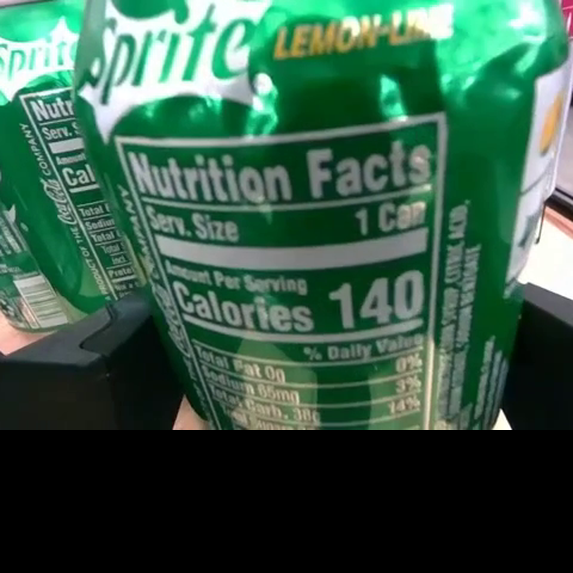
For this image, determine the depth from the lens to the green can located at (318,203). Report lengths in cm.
4.7
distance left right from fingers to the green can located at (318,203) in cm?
left by 0.9
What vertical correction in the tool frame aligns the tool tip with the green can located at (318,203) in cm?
up by 4.0
